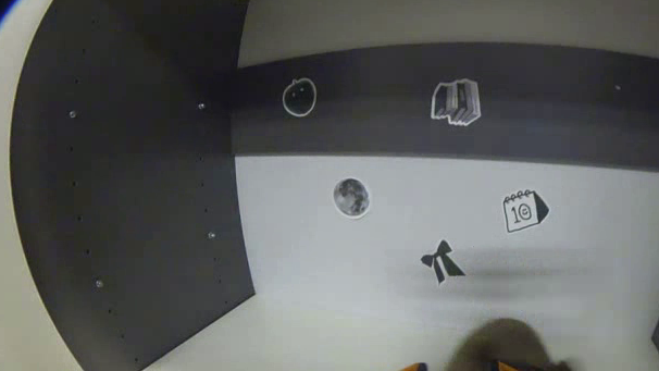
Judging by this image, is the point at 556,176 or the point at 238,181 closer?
the point at 556,176

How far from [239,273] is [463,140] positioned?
316 millimetres

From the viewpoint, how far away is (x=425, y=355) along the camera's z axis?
283 millimetres

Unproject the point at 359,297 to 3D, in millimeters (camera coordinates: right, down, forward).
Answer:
(28, 138, 364)

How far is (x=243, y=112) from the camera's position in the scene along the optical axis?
391mm

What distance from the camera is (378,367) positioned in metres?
0.279

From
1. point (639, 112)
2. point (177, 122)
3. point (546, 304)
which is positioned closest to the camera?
point (639, 112)

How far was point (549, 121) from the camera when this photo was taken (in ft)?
0.795

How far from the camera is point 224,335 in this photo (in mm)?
352

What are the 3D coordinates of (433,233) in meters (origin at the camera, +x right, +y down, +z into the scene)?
(0.096, 0.051, 0.311)

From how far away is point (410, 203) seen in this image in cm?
31.7

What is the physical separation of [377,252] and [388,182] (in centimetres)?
8.3

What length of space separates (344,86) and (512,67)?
0.157 meters

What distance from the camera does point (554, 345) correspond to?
25.5 cm

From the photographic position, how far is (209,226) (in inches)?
14.91

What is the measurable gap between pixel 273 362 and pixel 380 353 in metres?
0.108

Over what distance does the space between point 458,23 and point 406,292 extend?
0.986 ft

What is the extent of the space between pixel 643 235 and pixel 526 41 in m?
0.226

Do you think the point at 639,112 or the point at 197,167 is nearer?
the point at 639,112

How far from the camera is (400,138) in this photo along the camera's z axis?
311 mm

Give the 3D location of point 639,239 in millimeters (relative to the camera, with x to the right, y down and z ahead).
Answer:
(268, 50, 212)

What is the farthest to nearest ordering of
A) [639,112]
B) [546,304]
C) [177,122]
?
[177,122], [546,304], [639,112]

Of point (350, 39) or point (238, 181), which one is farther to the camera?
point (238, 181)
